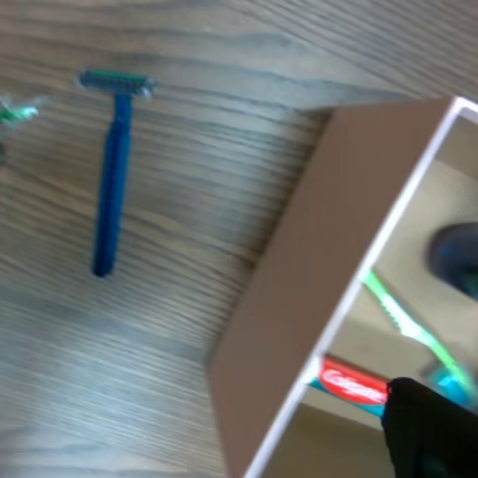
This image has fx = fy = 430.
The gripper backs away from the box at [424, 165] by moving to the left.
The vertical direction in the image that takes the gripper away from the box at [424, 165] is down.
